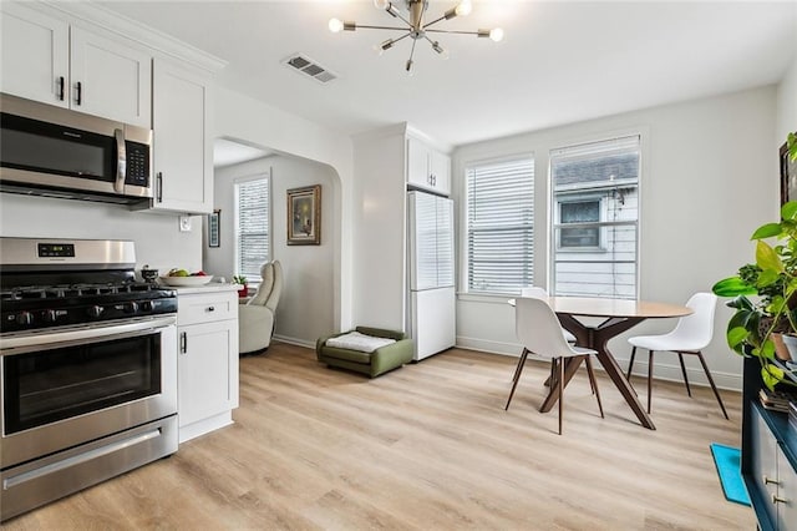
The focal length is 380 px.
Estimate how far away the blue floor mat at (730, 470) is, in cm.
202.0
